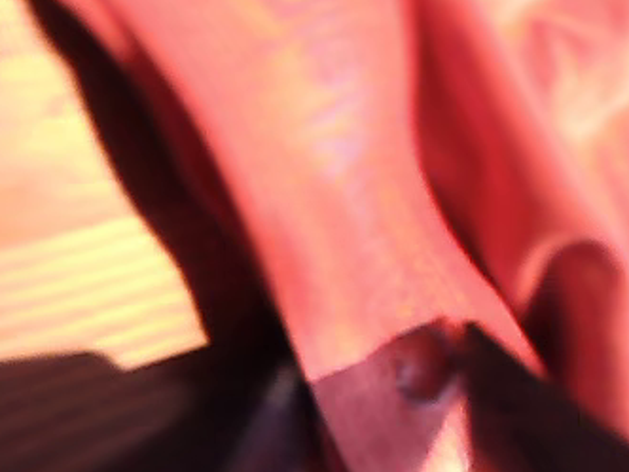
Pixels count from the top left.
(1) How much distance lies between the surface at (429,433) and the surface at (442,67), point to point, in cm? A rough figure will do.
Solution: My estimate is 5 cm.
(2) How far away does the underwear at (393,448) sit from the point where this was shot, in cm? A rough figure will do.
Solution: Looks like 12 cm.
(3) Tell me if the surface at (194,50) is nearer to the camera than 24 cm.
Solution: Yes
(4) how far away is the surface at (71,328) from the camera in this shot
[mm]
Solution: About 106 mm from the camera.
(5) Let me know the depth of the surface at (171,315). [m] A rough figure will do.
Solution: Maybe 0.11 m.
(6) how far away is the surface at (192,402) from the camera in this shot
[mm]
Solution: That's 107 mm.
